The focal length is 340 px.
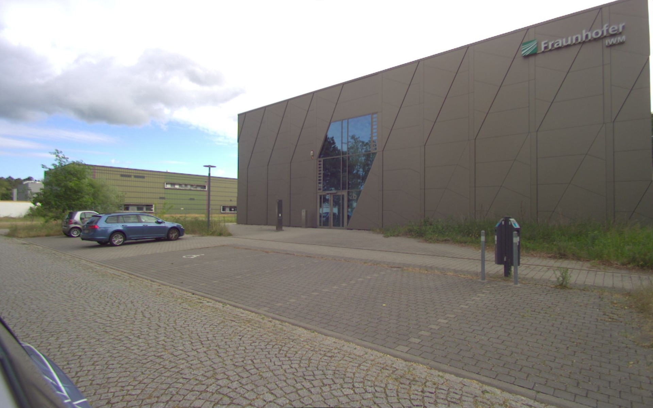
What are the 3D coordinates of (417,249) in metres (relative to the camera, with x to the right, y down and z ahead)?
(3.69, 1.75, 13.07)

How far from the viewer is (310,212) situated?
24972mm

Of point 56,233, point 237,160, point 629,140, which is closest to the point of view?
point 629,140

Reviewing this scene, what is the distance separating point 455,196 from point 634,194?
7045 mm

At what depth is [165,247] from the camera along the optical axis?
15.2m

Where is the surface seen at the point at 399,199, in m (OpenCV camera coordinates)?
(4.67, -0.17, 20.30)

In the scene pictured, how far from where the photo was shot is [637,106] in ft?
44.7

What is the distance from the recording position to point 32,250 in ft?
46.6

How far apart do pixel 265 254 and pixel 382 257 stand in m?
4.37

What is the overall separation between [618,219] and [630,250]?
623 cm

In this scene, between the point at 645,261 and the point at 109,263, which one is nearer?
the point at 645,261

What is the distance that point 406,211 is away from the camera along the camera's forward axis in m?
20.0

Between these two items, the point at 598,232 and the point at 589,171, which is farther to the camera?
the point at 589,171

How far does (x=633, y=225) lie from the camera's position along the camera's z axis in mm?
12005

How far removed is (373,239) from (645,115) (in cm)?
1201

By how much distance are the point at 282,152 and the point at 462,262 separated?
767 inches

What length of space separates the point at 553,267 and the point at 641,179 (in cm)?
807

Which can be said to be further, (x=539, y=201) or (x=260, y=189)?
(x=260, y=189)

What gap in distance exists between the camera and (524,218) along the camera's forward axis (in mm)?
16063

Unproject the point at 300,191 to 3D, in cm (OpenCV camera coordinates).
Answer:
(-157, -82, 2578)

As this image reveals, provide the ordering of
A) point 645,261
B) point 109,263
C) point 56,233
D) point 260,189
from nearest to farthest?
point 645,261
point 109,263
point 56,233
point 260,189

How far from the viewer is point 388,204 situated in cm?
2083

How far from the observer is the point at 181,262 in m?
10.8
